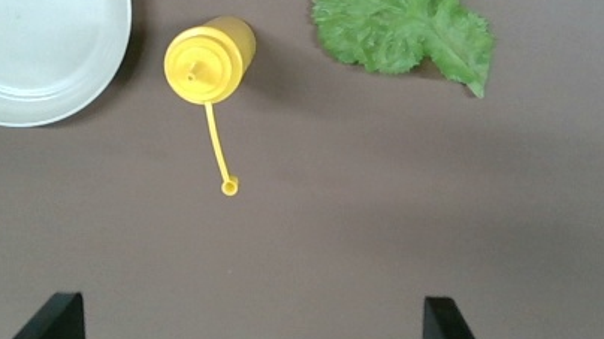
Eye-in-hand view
Is pulling the green lettuce leaf to the right in the photo a way to move it away from the yellow squeeze bottle located at (208,58)?
Yes
If a robot misplaced the yellow squeeze bottle located at (208,58) onto the green lettuce leaf's location, which direction in the image fixes it, right or left?
Left
